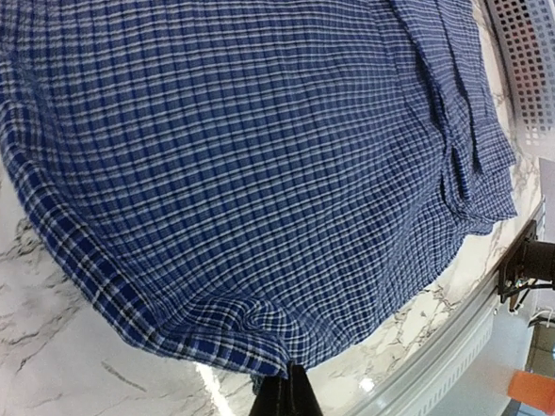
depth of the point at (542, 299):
551 mm
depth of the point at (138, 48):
123 mm
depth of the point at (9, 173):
96 mm
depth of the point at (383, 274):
200 mm
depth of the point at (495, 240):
339 mm
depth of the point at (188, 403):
149 mm
